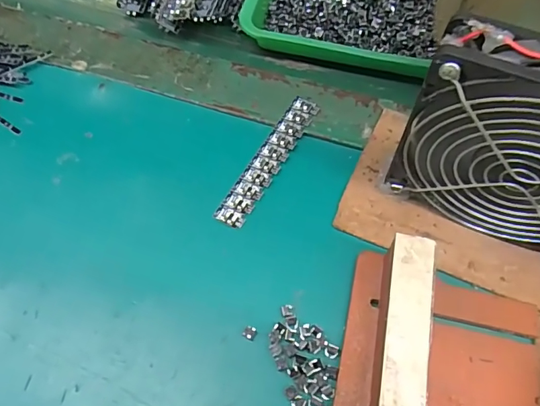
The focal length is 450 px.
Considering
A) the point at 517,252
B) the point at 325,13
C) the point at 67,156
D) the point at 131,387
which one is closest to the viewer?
the point at 131,387

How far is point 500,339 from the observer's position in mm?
243

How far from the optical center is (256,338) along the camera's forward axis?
0.819 ft

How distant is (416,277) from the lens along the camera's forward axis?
0.225 metres

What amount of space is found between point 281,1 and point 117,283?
26.0cm

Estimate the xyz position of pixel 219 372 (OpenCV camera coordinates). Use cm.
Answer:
(-2.7, 9.0, 24.2)

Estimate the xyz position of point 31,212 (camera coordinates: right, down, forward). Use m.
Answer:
(-0.152, 0.006, 0.288)

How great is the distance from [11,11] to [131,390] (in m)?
0.327

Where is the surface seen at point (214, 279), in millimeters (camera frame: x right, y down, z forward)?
(-33, 45, 266)

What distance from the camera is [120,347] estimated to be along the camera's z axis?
0.821 ft

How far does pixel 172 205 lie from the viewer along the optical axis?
0.946ft

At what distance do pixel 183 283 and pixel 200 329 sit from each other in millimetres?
29

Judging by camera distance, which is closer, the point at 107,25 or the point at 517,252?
the point at 517,252

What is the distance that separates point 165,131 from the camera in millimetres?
318

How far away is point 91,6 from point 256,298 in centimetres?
29.6

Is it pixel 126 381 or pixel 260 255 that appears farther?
pixel 260 255

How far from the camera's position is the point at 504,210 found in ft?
0.805

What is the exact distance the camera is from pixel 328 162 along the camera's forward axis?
303mm

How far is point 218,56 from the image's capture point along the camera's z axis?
1.168ft

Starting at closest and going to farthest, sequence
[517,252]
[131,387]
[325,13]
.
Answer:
[131,387] → [517,252] → [325,13]

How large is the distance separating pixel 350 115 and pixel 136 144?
150 millimetres

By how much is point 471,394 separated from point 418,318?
5.5 cm

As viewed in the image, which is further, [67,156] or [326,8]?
[326,8]
